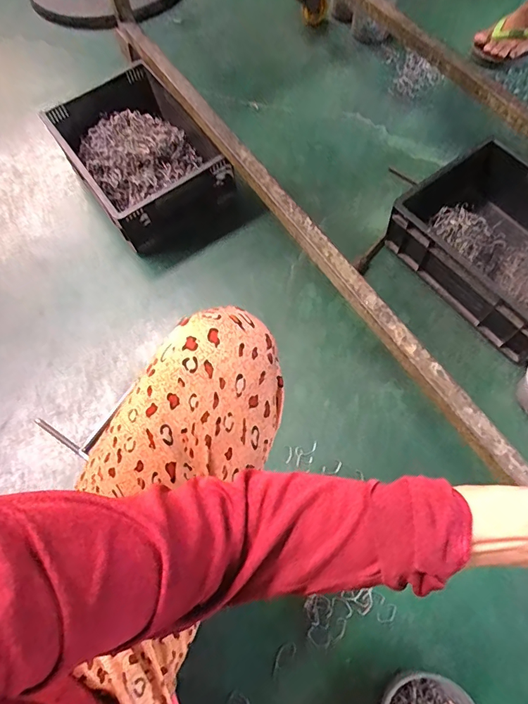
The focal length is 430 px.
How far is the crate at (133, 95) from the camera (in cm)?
90.1
